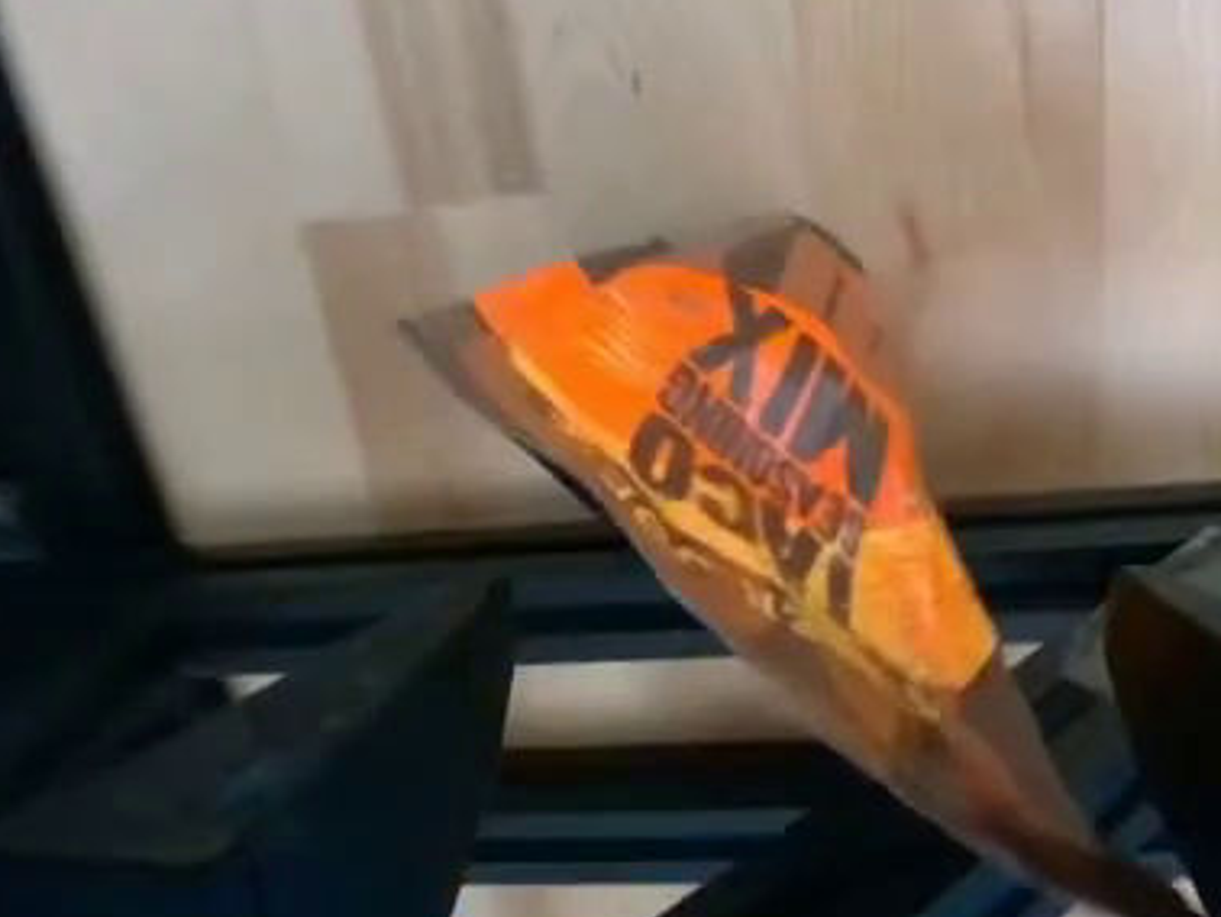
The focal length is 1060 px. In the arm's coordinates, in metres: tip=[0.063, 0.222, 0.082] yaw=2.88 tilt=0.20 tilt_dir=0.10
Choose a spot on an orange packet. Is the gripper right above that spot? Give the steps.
Orange packet: pixel (783, 515)
Spot straight below the gripper: (846, 562)
Error right in the picture ≈ -0.007 m
Error up in the picture ≈ 0.005 m
Picture right, in the arm's axes = (cos(yaw), sin(yaw)) = (cos(2.88), sin(2.88)) = (-0.966, 0.259)
Picture up, in the arm's axes = (-sin(yaw), cos(yaw)) = (-0.259, -0.966)
Move = error right · picture right + error up · picture up = -0.007 · (-0.966, 0.259) + 0.005 · (-0.259, -0.966) = (0.005, -0.007) m
Goal = tip + move = (0.063, 0.222) + (0.005, -0.007) = (0.068, 0.215) m
Length of the move = √(0.005² + (-0.007)²) = 0.009 m
Lined up (within 0.02 m)? 0.009 < 0.02, so yes
